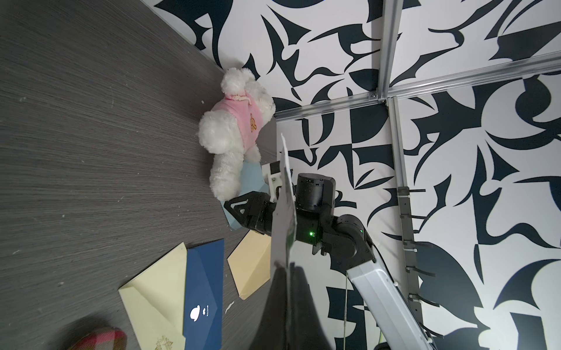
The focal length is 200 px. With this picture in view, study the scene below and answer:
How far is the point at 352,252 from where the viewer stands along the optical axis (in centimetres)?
30.9

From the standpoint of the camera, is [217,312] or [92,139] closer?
[92,139]

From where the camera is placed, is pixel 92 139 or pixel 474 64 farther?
pixel 474 64

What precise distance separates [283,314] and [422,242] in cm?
73.7

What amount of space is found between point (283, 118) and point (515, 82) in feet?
2.472

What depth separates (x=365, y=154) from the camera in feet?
2.392

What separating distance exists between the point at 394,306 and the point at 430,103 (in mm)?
635

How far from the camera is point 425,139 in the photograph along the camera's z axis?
26.12 inches

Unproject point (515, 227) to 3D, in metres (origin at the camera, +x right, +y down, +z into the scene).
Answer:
(0.650, 0.157, 0.553)

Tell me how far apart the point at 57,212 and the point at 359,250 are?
39.6 cm

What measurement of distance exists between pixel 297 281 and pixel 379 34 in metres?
0.562

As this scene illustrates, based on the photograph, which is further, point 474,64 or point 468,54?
point 474,64

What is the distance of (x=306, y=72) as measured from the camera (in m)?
0.595

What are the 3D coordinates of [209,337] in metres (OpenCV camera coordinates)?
(-0.158, 0.330, 0.407)

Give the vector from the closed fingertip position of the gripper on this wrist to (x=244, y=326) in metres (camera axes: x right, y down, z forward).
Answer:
(-0.110, 0.345, 0.426)

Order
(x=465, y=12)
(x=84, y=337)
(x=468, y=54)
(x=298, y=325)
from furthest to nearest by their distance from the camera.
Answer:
(x=468, y=54) → (x=465, y=12) → (x=84, y=337) → (x=298, y=325)

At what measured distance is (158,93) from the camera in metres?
0.345

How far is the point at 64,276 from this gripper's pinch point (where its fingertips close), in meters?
0.291

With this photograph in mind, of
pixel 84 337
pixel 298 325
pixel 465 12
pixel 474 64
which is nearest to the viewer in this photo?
pixel 298 325

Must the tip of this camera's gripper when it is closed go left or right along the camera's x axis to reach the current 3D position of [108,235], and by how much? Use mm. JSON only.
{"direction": "left", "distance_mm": 239}

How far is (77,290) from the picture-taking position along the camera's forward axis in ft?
0.763

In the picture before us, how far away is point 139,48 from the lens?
1.060ft

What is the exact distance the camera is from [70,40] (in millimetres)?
244

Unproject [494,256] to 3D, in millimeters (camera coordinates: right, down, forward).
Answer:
(600, 239, 561)

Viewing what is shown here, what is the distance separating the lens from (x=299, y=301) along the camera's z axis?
7.1 cm

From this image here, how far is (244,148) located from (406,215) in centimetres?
53.9

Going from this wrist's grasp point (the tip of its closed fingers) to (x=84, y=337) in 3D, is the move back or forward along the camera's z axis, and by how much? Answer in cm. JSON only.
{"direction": "forward", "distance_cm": 12.8}
